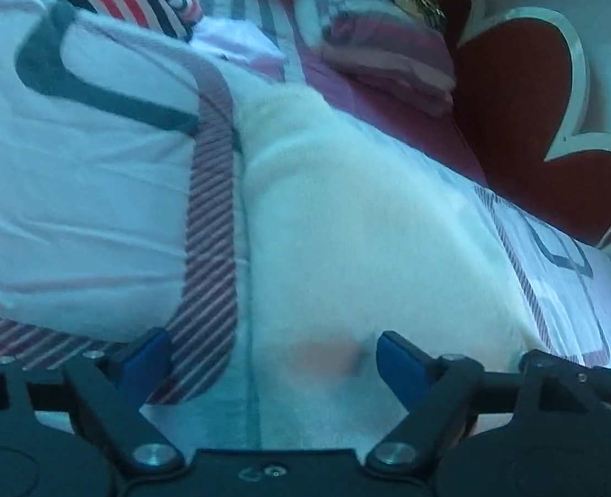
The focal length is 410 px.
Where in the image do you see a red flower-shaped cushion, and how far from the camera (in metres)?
[523,109], 1.202 metres

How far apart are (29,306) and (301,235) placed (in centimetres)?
12.0

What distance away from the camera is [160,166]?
7.92 inches

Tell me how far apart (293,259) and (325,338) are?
0.126ft

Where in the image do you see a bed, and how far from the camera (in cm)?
(12,175), 14.6 cm

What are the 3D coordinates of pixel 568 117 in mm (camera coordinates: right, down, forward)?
(839, -406, 1048)

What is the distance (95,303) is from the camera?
14.3 centimetres

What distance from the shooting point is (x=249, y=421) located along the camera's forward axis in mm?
154

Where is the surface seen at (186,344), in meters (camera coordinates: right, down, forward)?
(-0.048, 0.039, 0.158)

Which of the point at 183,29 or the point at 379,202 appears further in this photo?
the point at 183,29

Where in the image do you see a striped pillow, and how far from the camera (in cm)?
(375,43), 113.2 cm

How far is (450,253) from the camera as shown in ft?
0.665

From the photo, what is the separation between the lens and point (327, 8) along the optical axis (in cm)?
119.3

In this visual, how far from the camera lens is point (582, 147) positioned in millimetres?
1003

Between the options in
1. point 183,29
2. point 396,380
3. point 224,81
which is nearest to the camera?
point 396,380

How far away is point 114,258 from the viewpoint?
158 mm

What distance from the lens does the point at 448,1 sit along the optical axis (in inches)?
60.60

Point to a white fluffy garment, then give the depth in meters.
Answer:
(342, 208), 0.196 meters

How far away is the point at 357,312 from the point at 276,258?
44 mm

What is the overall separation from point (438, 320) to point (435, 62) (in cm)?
123.8

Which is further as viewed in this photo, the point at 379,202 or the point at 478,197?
the point at 478,197
